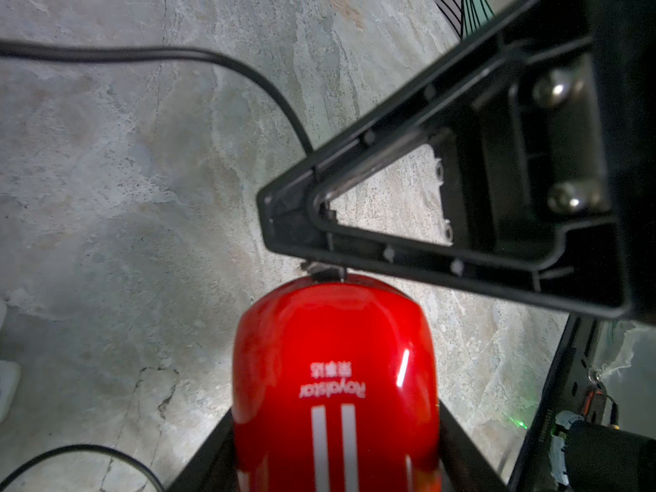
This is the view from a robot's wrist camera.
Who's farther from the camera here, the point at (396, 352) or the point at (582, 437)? point at (582, 437)
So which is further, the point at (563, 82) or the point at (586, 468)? point at (586, 468)
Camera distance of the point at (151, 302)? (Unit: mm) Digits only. 159
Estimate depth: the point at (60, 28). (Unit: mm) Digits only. 172
